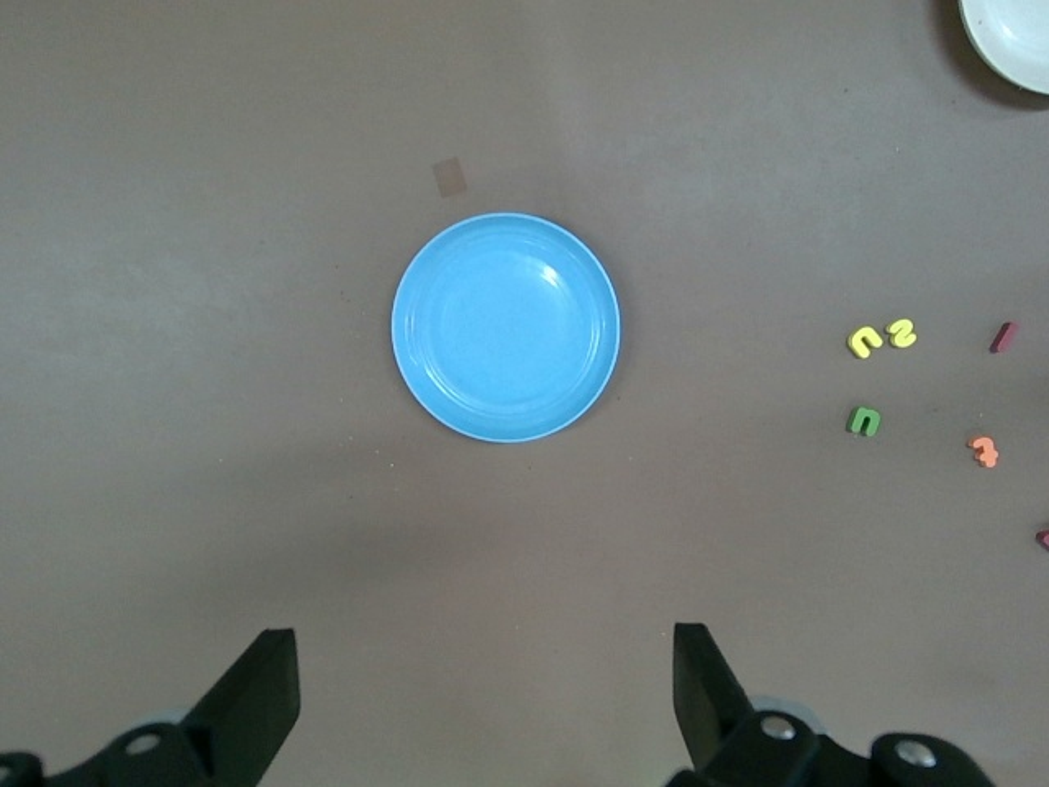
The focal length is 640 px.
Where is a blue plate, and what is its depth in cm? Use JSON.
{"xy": [504, 304], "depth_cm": 56.1}
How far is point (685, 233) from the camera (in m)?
0.555
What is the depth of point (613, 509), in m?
0.598
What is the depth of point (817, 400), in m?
0.579
